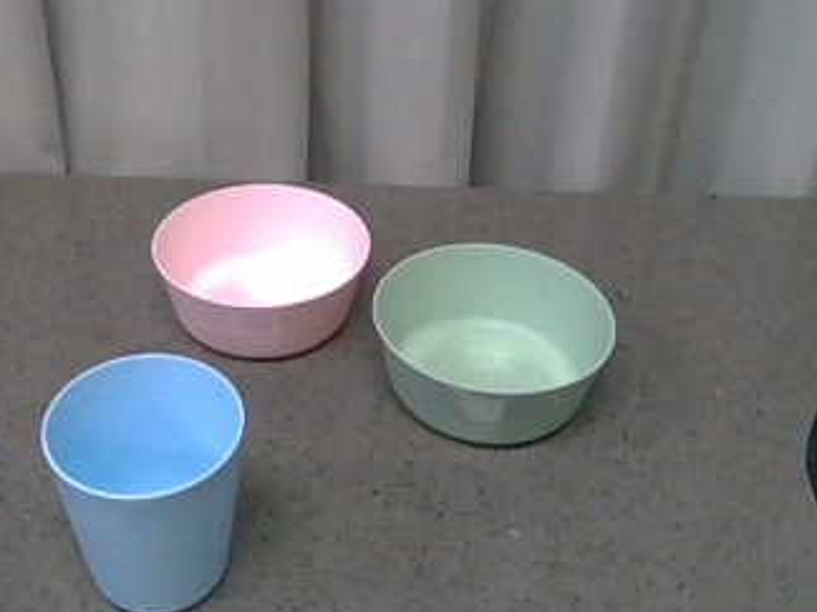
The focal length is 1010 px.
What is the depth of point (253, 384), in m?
0.524
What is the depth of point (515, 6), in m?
0.676
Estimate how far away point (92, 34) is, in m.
0.671
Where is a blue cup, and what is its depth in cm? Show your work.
Position in the image: (144, 429)
Opposite edges: (116, 357), (206, 595)
Size in pixels = √((206 - 116)² + (595 - 357)²) = 254 px
Physical size ≈ 10.2 cm
Distance = focal length · physical size / size in pixels = 1010 · 10.2 / 254 = 40.6 cm
